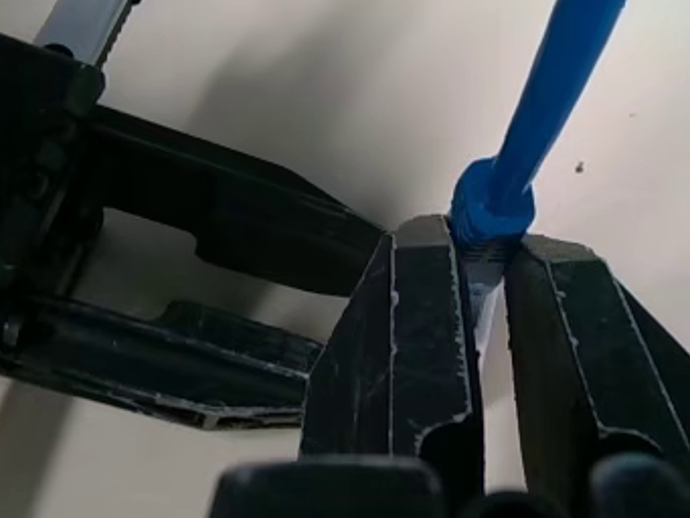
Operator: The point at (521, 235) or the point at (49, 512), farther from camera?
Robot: The point at (49, 512) is the farther one.
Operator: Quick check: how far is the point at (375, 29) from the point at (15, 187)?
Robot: That's roughly 10.6 centimetres.
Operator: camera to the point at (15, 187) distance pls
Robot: 12.9 centimetres or so.
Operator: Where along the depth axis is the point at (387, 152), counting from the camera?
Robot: It's 19.0 centimetres away.
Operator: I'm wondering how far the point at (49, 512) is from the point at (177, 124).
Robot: Approximately 8.8 centimetres.
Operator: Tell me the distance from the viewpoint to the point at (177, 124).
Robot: It's 19.2 centimetres away.
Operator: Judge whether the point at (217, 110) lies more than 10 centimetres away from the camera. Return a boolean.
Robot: true
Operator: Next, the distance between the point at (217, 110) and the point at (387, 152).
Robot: approx 4.2 centimetres
